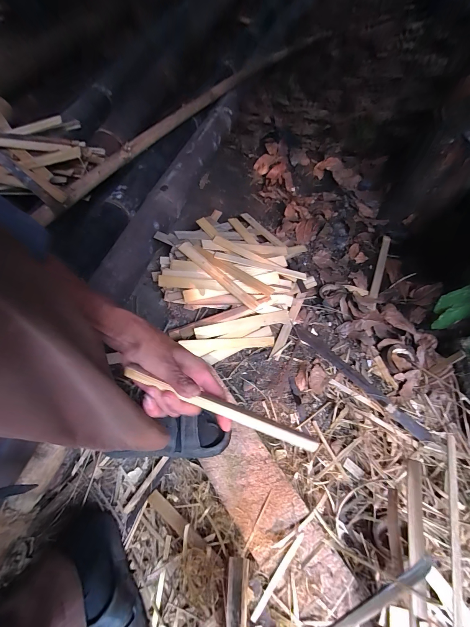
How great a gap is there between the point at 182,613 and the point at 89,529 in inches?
8.44

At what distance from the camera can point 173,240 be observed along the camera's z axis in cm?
69.6

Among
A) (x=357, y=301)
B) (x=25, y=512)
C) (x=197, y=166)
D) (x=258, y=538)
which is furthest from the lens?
(x=197, y=166)

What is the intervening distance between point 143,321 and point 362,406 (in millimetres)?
516

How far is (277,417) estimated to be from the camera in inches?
22.14

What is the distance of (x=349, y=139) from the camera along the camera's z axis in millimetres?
1215

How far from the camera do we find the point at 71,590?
1.127ft

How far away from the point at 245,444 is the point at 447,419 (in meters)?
0.470

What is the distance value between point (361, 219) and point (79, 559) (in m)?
1.136

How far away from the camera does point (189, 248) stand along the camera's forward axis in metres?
0.664

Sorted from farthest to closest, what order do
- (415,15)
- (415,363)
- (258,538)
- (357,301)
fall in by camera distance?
1. (415,15)
2. (357,301)
3. (415,363)
4. (258,538)

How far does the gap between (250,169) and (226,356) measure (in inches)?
31.93

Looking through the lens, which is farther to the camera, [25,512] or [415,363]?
[415,363]

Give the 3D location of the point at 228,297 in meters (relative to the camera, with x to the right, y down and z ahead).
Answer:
(-0.013, -0.031, 0.650)

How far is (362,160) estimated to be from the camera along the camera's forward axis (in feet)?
3.677

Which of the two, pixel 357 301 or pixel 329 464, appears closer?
pixel 329 464

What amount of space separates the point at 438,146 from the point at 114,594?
1264 mm

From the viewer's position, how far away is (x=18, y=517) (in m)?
0.450

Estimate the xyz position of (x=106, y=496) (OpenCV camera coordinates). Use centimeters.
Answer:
(-24.5, 35.7, 49.6)

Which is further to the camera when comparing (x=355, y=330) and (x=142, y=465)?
(x=355, y=330)

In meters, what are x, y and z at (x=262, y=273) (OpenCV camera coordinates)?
(0.069, -0.089, 0.664)

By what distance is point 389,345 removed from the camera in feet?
2.198

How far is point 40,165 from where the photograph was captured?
0.674 metres
